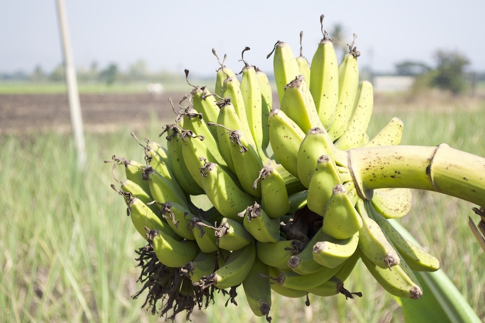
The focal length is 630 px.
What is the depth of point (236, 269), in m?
0.669
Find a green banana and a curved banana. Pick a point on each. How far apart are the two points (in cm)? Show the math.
Green banana: pixel (325, 80), depth ≈ 73.3 cm
Curved banana: pixel (253, 105), depth ≈ 74.8 cm
Difference across the image ≈ 8.8 cm
Depth difference = 74.8 − 73.3 = 1.5 cm
Distance = √(difference across the image² + depth difference²) = √(8.8² + 1.5²) = 8.9 cm
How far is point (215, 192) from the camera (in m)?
0.663
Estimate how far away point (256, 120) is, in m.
0.755
